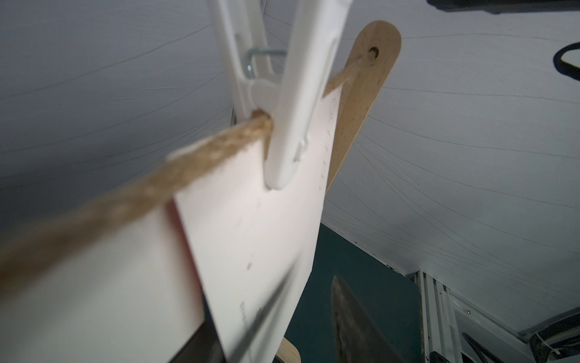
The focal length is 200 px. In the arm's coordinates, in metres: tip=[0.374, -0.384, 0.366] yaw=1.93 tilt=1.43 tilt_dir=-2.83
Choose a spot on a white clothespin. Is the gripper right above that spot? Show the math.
White clothespin: at (301, 109)
Going straight down, the gripper lands at: (280, 303)
Offset right in the picture ≈ -0.020 m, ignoring height (the point only appears right of the landing spot because of the viewpoint)
Offset up in the picture ≈ 0.004 m
Picture right, in the arm's axes = (cos(yaw), sin(yaw)) = (cos(1.93), sin(1.93)) = (-0.352, 0.936)
Picture up, in the arm's axes = (-sin(yaw), cos(yaw)) = (-0.936, -0.352)
Move = offset right × picture right + offset up × picture up = -0.020 × (-0.352, 0.936) + 0.004 × (-0.936, -0.352) = (0.003, -0.020) m
Goal = tip + move = (0.374, -0.384) + (0.003, -0.020) = (0.377, -0.404) m
Distance to move = √(0.003² + (-0.020)²) = 0.02022 m
Lined up (within 0.02 m)? 0.02022 ≥ 0.02, so no
